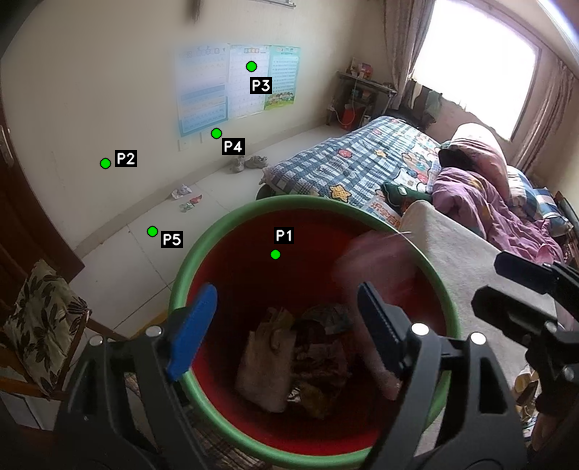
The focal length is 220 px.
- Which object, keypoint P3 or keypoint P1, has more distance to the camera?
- keypoint P3
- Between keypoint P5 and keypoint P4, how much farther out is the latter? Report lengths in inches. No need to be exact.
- 10 inches
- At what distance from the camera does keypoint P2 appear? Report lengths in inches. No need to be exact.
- 34 inches
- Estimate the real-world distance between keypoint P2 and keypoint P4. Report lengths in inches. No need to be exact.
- 31 inches
